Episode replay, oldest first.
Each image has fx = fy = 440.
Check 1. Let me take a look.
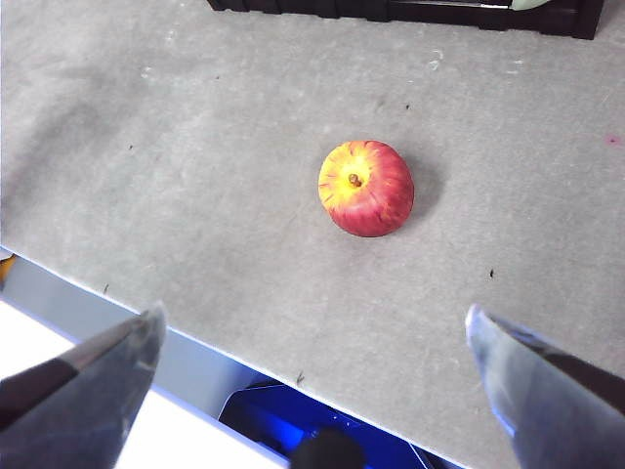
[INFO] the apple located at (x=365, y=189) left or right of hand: Right.
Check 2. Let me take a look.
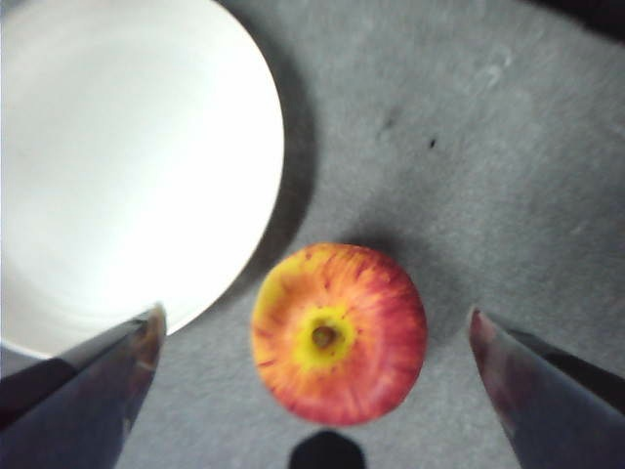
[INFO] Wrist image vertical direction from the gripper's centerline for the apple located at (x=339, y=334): Down.
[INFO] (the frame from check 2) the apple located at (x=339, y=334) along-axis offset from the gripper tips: 19mm.
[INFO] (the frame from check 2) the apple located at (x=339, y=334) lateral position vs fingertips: 7mm right.
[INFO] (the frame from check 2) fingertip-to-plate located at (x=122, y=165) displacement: 111mm left, 18mm up, 130mm forward.
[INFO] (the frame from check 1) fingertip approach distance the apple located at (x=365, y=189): 183mm.
